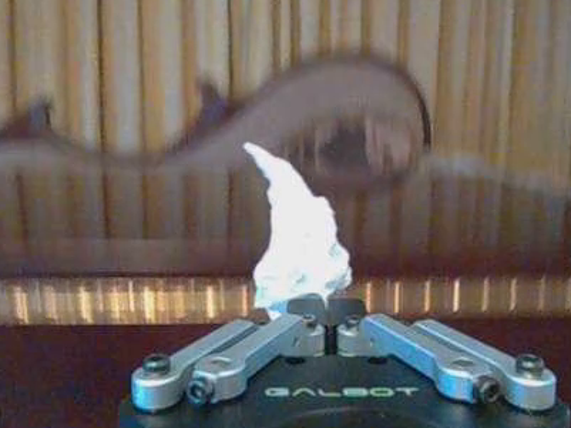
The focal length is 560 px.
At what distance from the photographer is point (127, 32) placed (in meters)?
2.382

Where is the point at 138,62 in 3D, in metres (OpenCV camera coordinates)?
(-0.641, -0.665, 2.413)

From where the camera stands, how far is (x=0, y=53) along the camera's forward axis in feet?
7.773

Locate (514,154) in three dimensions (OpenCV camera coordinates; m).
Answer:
(1.092, -0.282, 2.614)

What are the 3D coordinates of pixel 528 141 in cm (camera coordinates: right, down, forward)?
(116.2, -34.3, 261.3)

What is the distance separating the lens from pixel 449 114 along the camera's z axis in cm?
259.2

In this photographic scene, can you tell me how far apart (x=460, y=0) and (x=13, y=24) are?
6.493 ft

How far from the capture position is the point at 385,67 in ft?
6.449

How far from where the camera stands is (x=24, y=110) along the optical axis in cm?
192.6

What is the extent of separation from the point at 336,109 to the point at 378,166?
0.310 m

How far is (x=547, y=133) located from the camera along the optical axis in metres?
2.614

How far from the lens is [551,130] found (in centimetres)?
261.2

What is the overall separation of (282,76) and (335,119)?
34.2 centimetres

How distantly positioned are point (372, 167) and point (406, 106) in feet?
1.304

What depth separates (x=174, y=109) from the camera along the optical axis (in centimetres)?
247.1

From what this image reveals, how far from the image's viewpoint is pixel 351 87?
192.9cm

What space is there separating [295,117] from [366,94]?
0.265 meters

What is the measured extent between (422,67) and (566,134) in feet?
2.554
